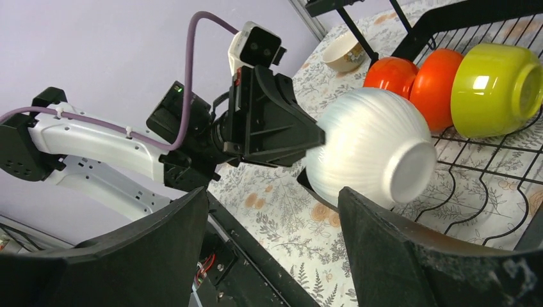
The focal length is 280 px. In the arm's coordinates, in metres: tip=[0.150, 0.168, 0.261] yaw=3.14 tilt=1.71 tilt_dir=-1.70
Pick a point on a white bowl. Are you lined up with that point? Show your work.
White bowl: at (376, 158)
Spot straight below the gripper: below the image
Gap right in the image ≈ 0.043 m
Gap up in the image ≈ 0.055 m
Image right, in the arm's axes = (cos(yaw), sin(yaw)) = (cos(3.14), sin(3.14)) = (-1.000, 0.002)
Image up, in the arm's axes = (-sin(yaw), cos(yaw)) = (-0.002, -1.000)
Move = gap right × image right + gap up × image up = 0.043 × (-1.000, 0.002) + 0.055 × (-0.002, -1.000) = (-0.043, -0.055) m
Goal = tip + move = (0.150, 0.168) + (-0.043, -0.055) = (0.107, 0.113) m
Length of the move = √((-0.043)² + (-0.055)²) = 0.070 m
Lined up (within 0.02 m)? 0.070 ≥ 0.02, so no
